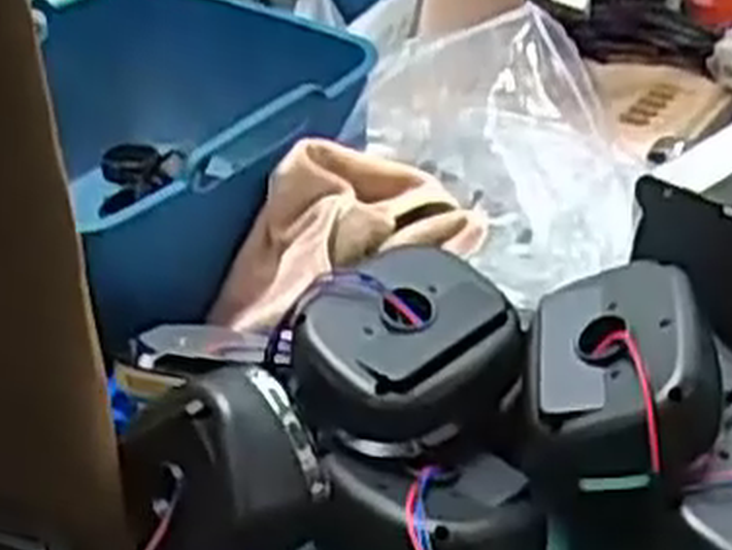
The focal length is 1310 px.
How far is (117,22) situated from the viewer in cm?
111.3

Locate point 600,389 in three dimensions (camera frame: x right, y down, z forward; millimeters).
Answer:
(114, 56, 632)

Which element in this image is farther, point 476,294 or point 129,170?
point 129,170

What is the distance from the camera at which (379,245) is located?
2.641ft

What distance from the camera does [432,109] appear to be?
98.0cm

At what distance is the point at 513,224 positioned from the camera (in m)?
0.887

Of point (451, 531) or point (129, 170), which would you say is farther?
point (129, 170)

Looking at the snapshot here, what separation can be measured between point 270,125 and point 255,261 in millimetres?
93

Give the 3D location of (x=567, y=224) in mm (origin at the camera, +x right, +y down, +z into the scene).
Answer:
(114, -28, 742)

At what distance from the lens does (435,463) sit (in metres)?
0.660

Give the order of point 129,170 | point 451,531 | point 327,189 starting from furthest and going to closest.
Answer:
point 129,170, point 327,189, point 451,531

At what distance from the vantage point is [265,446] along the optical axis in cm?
64.2

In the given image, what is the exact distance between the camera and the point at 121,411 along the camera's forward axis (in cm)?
75.5

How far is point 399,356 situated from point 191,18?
52.8cm

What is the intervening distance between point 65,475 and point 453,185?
32.2 cm

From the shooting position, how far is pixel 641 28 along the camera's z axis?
1.133 m

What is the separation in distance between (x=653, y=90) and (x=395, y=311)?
1.544 ft

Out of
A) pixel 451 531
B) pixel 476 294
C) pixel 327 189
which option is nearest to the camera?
pixel 451 531

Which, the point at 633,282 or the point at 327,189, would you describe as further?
the point at 327,189

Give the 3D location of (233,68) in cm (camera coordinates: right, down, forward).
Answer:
(-10.9, -17.0, 110.5)

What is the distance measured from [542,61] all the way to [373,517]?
328mm

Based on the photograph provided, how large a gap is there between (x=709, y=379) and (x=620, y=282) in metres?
0.069

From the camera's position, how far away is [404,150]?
102.6cm
